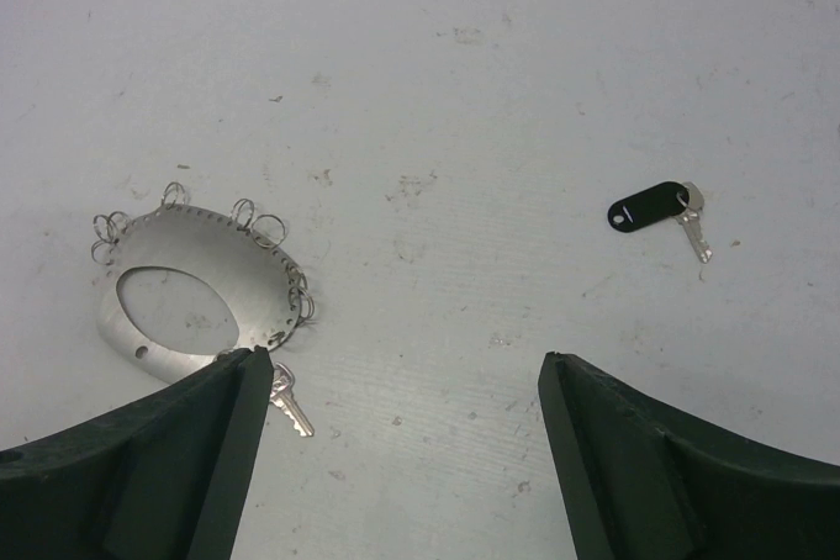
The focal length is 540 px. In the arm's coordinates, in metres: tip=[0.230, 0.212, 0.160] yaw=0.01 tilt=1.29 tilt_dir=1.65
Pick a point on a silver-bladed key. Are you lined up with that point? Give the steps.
Silver-bladed key: pixel (688, 218)
Where the gripper would land if lowered straight down: (473, 444)
Error right in the image ≈ 0.134 m
Error up in the image ≈ 0.127 m
Image right, in the arm's axes = (cos(yaw), sin(yaw)) = (cos(0.01), sin(0.01)) = (1.000, 0.010)
Image up, in the arm's axes = (-sin(yaw), cos(yaw)) = (-0.010, 1.000)
Move = error right × image right + error up × image up = 0.134 × (1.000, 0.010) + 0.127 × (-0.010, 1.000) = (0.133, 0.128) m
Goal = tip + move = (0.230, 0.212) + (0.133, 0.128) = (0.363, 0.340) m
Length of the move = √(0.133² + 0.128²) = 0.185 m
Lined up (within 0.02 m)? 0.185 ≥ 0.02, so no
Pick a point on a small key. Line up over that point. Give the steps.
Small key: pixel (289, 407)
Where the gripper would land if lowered straight down: (473, 444)
Error right in the image ≈ -0.110 m
Error up in the image ≈ 0.025 m
Image right, in the arm's axes = (cos(yaw), sin(yaw)) = (cos(0.01), sin(0.01)) = (1.000, 0.010)
Image up, in the arm's axes = (-sin(yaw), cos(yaw)) = (-0.010, 1.000)
Move = error right × image right + error up × image up = -0.110 × (1.000, 0.010) + 0.025 × (-0.010, 1.000) = (-0.110, 0.024) m
Goal = tip + move = (0.230, 0.212) + (-0.110, 0.024) = (0.120, 0.236) m
Length of the move = √((-0.110)² + 0.024²) = 0.113 m
Lined up already (within 0.02 m)? 0.113 ≥ 0.02, so no
